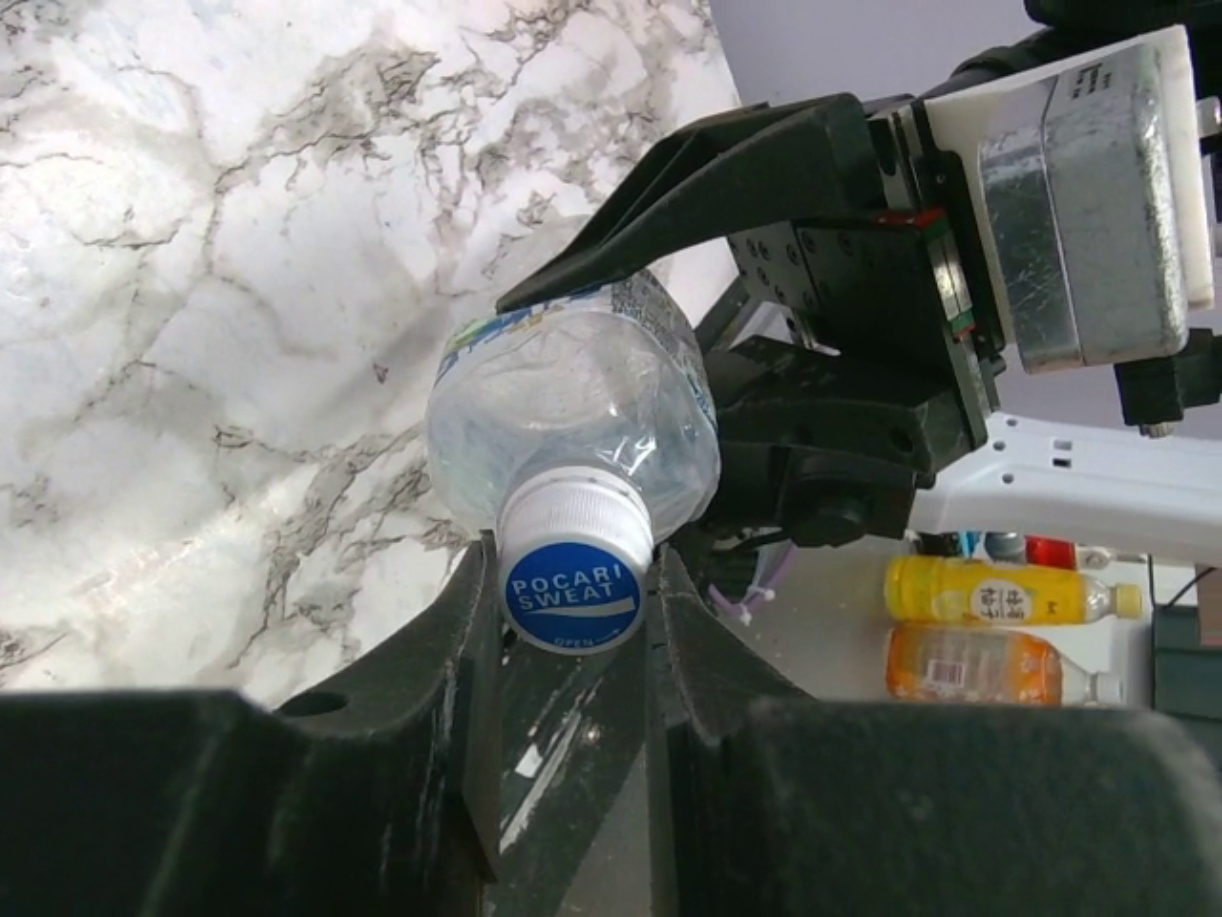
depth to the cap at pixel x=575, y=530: 13 centimetres.
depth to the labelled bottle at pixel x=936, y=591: 75 centimetres.
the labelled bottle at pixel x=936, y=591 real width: 6 centimetres.
